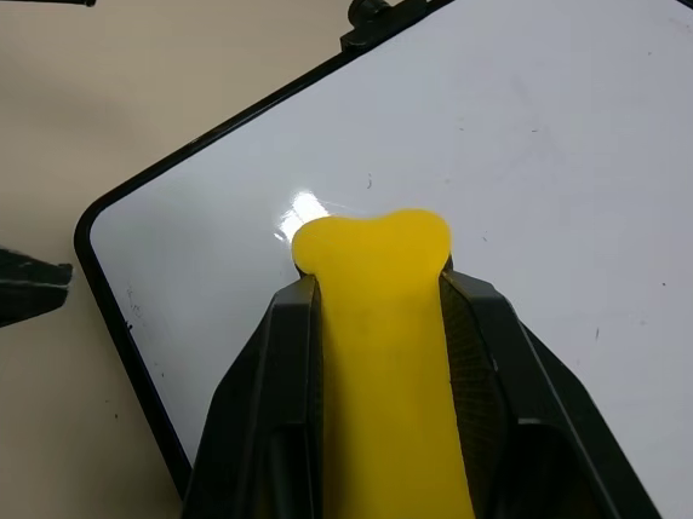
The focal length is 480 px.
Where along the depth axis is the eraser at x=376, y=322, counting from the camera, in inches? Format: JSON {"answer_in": 3.8}
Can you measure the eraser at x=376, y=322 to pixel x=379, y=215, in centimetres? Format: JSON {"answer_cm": 4.5}
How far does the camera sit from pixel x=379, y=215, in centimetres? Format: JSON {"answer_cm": 13.4}
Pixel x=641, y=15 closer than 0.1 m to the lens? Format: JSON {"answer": false}
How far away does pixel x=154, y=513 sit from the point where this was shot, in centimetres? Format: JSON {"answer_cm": 10.4}
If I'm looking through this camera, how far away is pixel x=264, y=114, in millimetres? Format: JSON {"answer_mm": 150}
